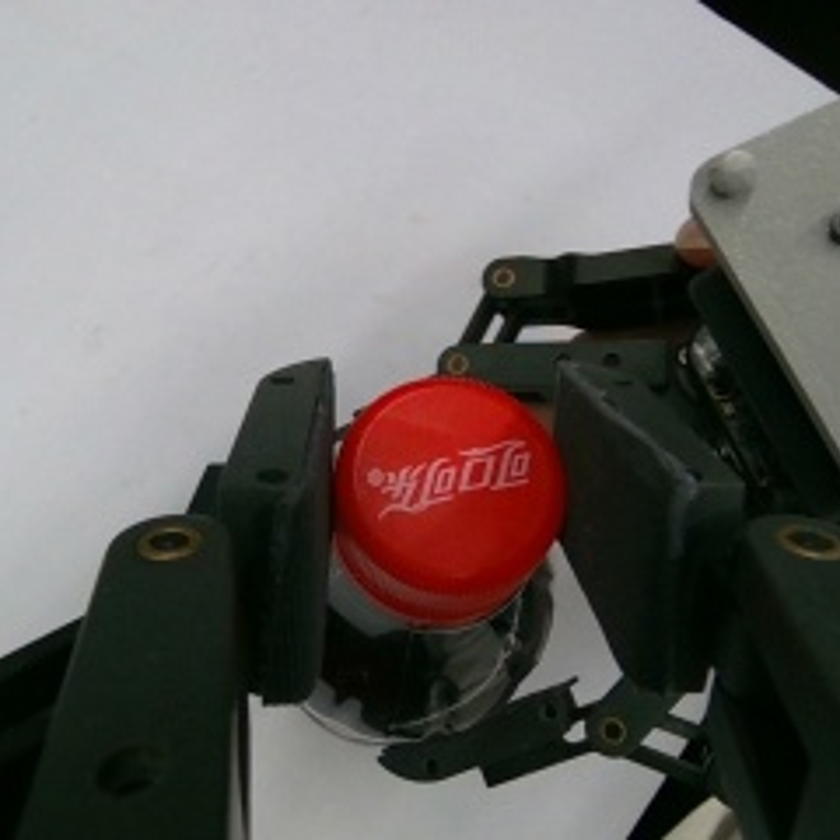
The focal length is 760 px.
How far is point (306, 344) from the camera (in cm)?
32.5
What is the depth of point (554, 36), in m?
0.410
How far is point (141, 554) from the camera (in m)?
0.073
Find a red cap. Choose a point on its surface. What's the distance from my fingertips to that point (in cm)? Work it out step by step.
Where the fingertips would meet: pixel (457, 470), depth ≈ 11.4 cm
Red cap: pixel (449, 474), depth ≈ 10.0 cm
Ahead = object depth − fingertip depth = 10.0 − 11.4 = -1.4 cm
Right of the fingertips ≈ -0.2 cm
Down from the fingertips ≈ 0.0 cm
Total distance = √(ahead² + right² + down²) = √((-1.4)² + (-0.2)² + 0.0²) = 1.4 cm
